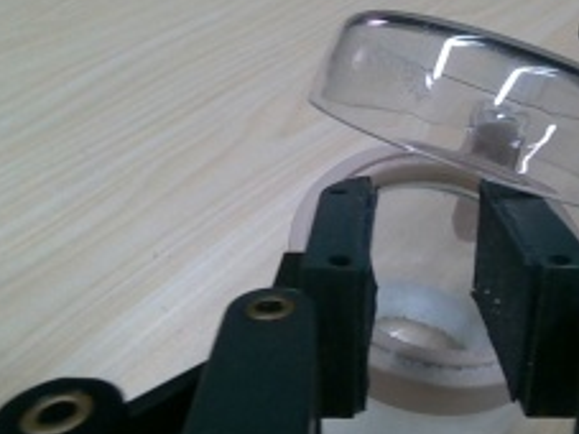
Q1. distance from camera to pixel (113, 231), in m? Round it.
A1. 0.27 m

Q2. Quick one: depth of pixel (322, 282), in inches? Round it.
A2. 3 in

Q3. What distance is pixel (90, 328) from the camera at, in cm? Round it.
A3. 24 cm

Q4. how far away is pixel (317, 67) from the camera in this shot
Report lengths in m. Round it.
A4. 0.35 m

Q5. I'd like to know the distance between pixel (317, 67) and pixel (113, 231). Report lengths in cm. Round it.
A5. 16 cm

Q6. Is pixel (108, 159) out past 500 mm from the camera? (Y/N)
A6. N

